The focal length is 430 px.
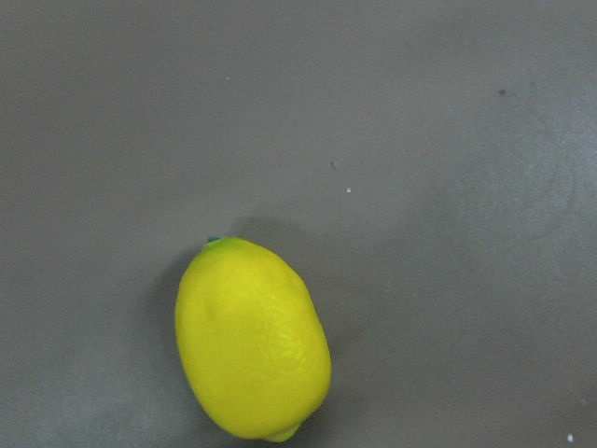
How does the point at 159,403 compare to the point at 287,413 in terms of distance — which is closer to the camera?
the point at 287,413

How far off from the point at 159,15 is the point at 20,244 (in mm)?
144

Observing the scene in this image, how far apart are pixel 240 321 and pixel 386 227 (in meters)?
0.094

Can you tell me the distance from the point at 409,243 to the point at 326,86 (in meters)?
0.093

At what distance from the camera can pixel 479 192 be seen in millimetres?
221

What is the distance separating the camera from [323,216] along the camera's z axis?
0.225 metres

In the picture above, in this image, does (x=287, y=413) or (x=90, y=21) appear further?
(x=90, y=21)

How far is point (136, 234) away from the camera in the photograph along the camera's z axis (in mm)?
230

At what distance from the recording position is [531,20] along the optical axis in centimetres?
22.3

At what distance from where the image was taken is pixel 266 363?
170 mm

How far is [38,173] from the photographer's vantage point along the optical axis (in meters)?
0.234

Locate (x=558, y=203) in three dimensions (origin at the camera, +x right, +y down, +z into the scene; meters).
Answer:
(0.131, -0.009, 0.219)

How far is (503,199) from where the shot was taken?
0.220 m

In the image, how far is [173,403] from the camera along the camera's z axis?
0.740 feet

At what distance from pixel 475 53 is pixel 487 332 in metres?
0.144

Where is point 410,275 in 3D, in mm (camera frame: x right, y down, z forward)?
(57, 27, 221)

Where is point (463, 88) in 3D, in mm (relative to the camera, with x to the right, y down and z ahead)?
(85, -70, 223)

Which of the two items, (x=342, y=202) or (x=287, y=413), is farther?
(x=342, y=202)

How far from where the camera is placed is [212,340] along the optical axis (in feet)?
0.566

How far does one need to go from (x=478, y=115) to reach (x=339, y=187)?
80mm

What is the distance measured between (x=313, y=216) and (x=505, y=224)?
0.097 metres
